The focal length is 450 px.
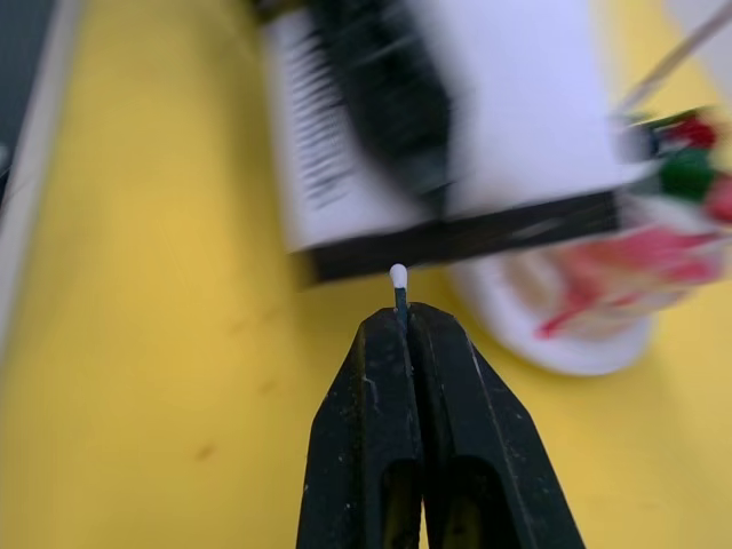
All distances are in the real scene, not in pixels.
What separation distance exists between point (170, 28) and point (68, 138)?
87 millimetres

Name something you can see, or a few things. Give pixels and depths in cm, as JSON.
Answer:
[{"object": "black strip", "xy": [459, 241], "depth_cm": 10.8}]

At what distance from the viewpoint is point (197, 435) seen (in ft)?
0.48

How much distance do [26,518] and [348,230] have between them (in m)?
0.12

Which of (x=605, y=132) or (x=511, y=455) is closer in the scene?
(x=511, y=455)

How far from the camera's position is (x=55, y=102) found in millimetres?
189

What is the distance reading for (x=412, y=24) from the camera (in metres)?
0.11

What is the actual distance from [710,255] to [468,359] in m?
0.14

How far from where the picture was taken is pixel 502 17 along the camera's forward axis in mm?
113

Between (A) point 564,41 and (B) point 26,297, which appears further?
(B) point 26,297

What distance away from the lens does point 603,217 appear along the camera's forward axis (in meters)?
0.10

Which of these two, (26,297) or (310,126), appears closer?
(310,126)

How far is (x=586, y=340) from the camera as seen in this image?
0.19m

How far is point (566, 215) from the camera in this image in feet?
0.34

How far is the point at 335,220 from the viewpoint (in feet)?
0.38

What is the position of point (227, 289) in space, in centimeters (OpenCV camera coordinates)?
(-5.4, 0.8, 17.3)

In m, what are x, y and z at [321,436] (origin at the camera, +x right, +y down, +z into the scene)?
(-0.006, 0.024, 0.063)

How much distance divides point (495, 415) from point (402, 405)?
0.01 metres
